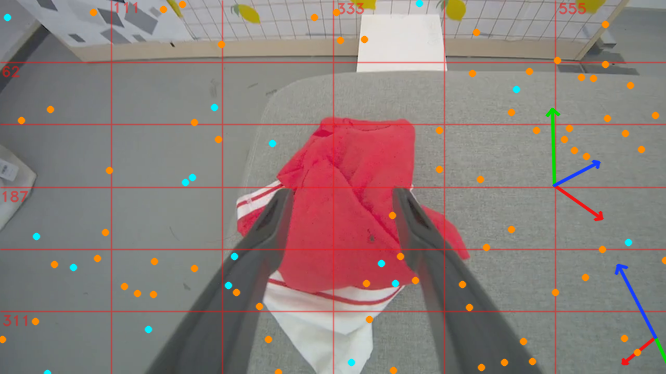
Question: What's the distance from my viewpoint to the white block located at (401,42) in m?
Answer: That's 0.650 meters.

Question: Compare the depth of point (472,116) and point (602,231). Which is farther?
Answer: Point (472,116), it's more distant.

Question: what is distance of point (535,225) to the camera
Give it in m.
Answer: It's roughly 0.216 meters from the lens.

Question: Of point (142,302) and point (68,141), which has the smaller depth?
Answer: It looks like point (142,302) is nearer.

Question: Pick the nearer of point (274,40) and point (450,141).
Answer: Point (450,141) is closest.

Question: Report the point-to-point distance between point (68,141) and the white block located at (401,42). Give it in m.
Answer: It's about 1.164 meters.

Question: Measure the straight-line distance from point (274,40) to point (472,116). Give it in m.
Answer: Around 0.748 meters, point to point.

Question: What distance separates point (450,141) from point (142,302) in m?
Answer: I'd say 0.764 meters.

